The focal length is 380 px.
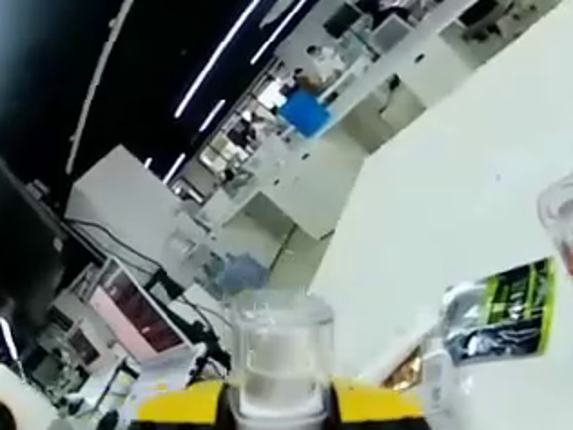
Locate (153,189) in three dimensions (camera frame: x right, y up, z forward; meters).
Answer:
(-1.758, 0.336, 4.810)

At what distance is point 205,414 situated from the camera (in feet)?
0.284

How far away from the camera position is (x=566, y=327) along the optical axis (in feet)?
0.891

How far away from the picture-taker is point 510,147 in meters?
0.560

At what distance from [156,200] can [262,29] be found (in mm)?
3063

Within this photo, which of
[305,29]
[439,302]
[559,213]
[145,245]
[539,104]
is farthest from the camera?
[305,29]

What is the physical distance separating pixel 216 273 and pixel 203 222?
58.1cm

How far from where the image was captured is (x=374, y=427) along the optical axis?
0.081 meters

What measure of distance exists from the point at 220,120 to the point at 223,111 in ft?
0.491

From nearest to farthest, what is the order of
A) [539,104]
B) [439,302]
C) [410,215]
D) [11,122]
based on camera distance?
[439,302] < [539,104] < [410,215] < [11,122]

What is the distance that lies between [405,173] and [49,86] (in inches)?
124.01

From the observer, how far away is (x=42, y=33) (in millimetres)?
2126

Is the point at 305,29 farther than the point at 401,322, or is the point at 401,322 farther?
the point at 305,29

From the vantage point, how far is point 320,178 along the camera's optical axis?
9.826ft

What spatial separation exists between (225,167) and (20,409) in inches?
211.24

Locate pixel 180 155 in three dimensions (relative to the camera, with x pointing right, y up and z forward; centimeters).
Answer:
(-158.6, 89.7, 550.2)

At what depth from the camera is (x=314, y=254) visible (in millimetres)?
3289

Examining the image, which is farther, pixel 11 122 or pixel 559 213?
pixel 11 122

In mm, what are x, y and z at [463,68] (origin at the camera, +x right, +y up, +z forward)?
(1092, 903, 2041)

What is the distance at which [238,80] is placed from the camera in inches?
222.06

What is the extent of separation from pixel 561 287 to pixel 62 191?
533.5cm

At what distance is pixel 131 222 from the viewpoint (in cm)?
447.9

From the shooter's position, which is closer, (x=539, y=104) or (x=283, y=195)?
(x=539, y=104)
